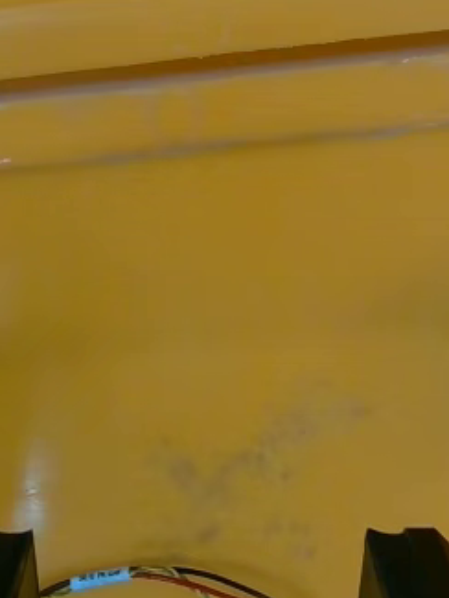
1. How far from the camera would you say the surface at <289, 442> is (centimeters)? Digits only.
26.7
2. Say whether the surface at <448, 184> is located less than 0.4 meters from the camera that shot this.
yes
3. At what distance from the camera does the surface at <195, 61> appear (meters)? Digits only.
0.150
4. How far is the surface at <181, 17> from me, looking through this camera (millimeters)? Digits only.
145
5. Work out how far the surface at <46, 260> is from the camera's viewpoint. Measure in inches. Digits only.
9.3
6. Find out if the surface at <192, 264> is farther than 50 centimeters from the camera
no
